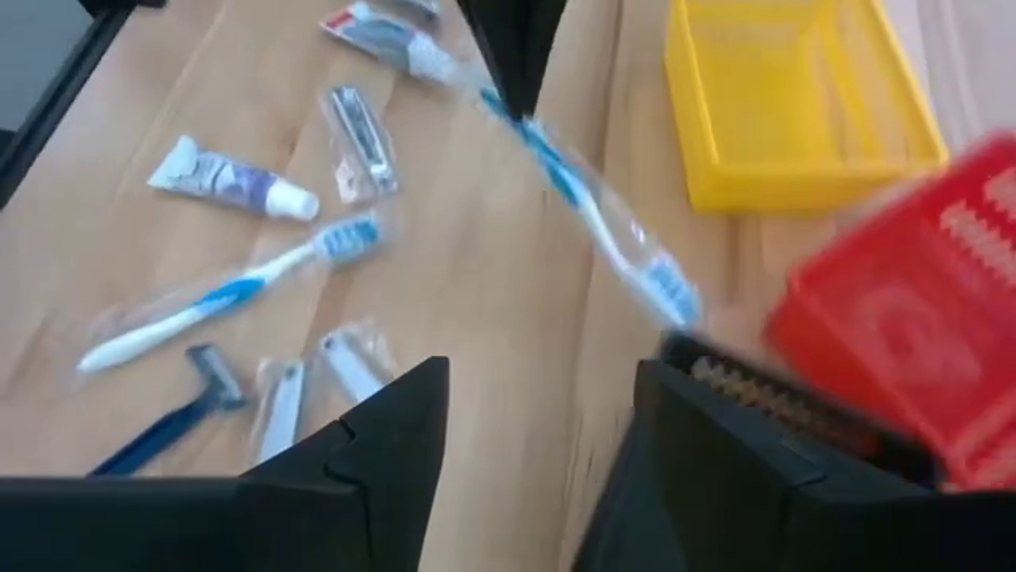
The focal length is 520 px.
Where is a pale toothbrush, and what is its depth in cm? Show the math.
Location: (346, 239)
Endpoints: (83, 357), (379, 225)
Apparent span = √((379 - 83)² + (357 - 225)²) = 324 px
Physical span ≈ 15.6 cm
Depth = focal length · physical span / apparent span = 520 · 15.6 / 324 = 25.0 cm
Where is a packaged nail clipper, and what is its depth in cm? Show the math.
Location: (361, 142)
Endpoints: (332, 147), (389, 136)
Apparent span = √((389 - 332)² + (147 - 136)²) = 58 px
Physical span ≈ 3.5 cm
Depth = focal length · physical span / apparent span = 520 · 3.5 / 58 = 31.4 cm
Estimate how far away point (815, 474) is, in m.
0.061
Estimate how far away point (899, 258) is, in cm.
28.1
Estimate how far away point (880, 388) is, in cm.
20.1
